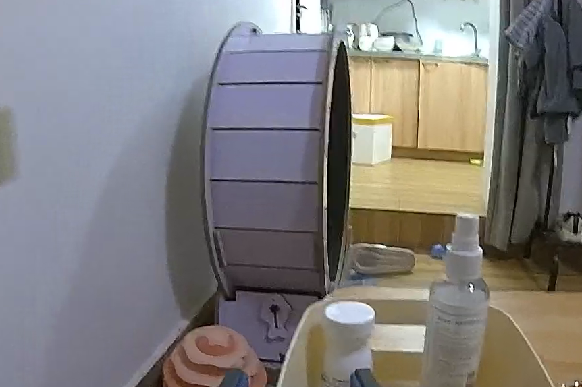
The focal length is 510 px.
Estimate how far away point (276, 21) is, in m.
2.073
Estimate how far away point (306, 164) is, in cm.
105.0
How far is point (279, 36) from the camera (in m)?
1.169
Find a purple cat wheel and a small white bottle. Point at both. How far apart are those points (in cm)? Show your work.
Purple cat wheel: at (277, 107), depth ≈ 105.7 cm
Small white bottle: at (458, 314), depth ≈ 28.6 cm
Difference across the image ≈ 39.6 cm
Depth difference = 105.7 − 28.6 = 77.1 cm
Total distance = √(difference across the image² + depth difference²) = √(39.6² + 77.1²) = 86.7 cm
